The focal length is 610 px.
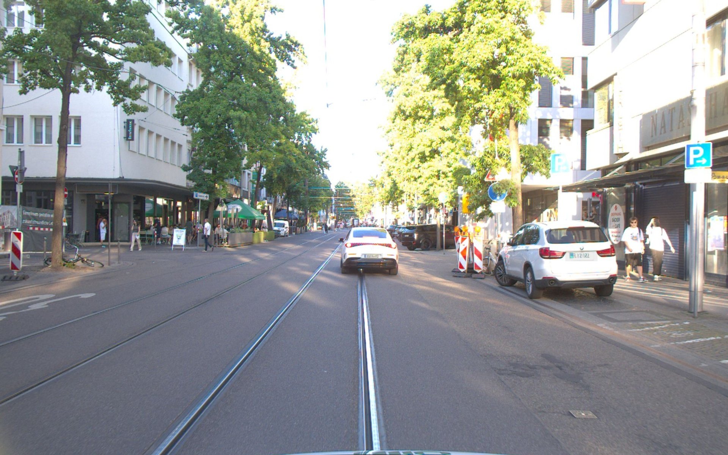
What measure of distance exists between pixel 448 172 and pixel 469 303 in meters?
30.7

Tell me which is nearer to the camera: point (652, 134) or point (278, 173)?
point (652, 134)

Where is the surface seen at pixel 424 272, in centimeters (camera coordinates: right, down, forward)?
(188, 159, 2119)

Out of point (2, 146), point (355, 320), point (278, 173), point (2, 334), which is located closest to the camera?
point (2, 334)

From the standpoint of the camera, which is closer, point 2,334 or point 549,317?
point 2,334

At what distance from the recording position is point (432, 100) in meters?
39.8

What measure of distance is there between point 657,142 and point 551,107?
17822mm

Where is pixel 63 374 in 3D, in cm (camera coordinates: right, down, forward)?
(-315, 148, 629)

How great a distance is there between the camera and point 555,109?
117 ft

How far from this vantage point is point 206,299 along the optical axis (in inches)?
498

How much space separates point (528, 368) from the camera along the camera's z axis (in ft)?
22.6

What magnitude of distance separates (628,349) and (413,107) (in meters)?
32.1

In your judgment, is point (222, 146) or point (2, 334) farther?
point (222, 146)

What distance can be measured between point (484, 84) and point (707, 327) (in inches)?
487

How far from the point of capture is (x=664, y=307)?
12.0m

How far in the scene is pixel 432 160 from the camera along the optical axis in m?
40.7

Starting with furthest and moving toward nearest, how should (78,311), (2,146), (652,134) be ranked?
1. (2,146)
2. (652,134)
3. (78,311)

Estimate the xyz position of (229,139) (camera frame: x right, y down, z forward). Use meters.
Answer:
(-9.43, -5.37, 41.05)

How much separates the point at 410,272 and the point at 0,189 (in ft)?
53.4

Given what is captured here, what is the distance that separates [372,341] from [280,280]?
9.01 metres

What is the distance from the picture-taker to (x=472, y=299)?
13.5 m

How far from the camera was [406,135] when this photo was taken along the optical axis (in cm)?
4029

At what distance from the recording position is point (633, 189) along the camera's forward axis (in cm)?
2096
